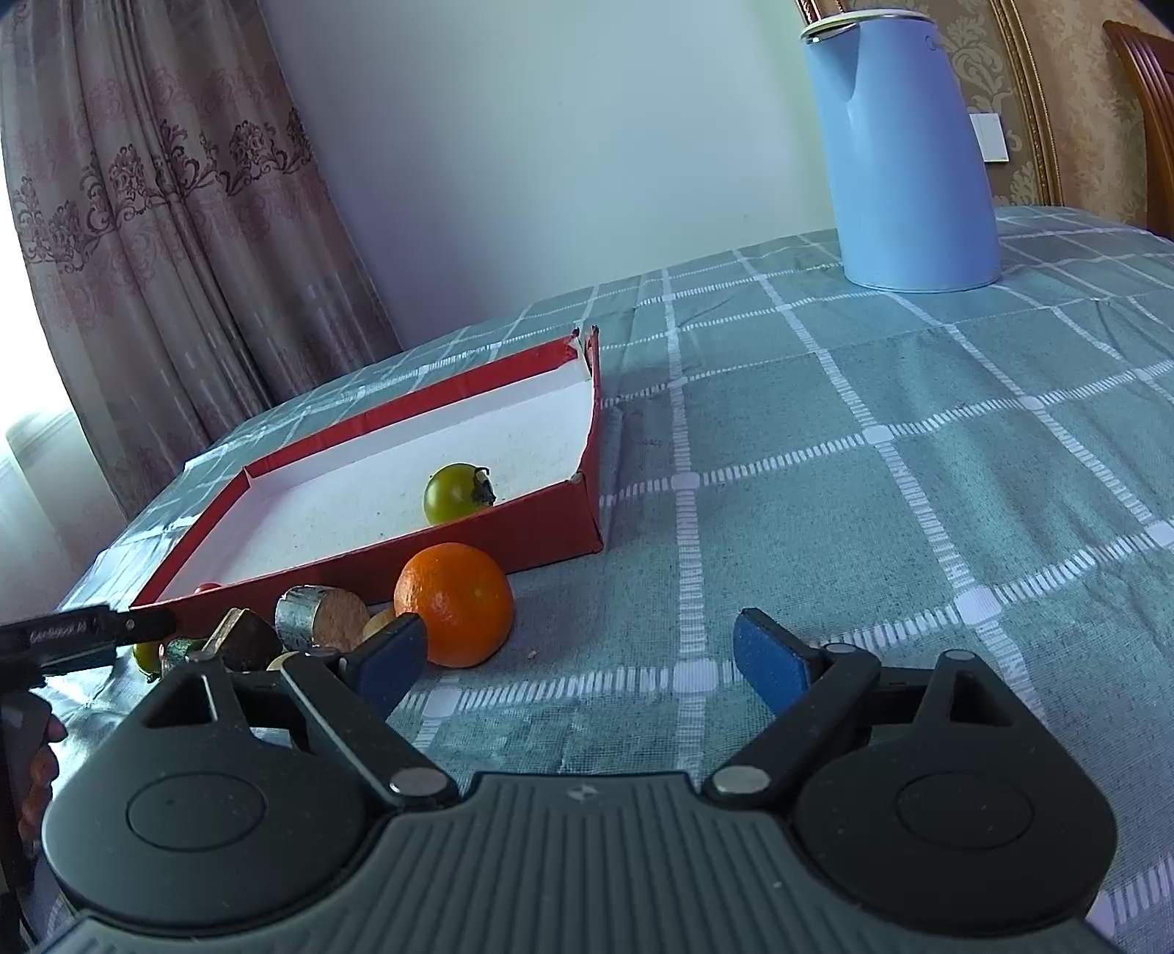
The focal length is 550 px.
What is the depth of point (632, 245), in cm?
108.0
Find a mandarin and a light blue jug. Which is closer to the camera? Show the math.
Mandarin: at (454, 584), depth ~ 17.7 cm
Light blue jug: at (907, 173), depth ~ 30.2 cm
Comparison: 17.7 < 30.2
Answer: mandarin
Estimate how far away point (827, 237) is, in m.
0.561
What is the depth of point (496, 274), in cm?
123.2
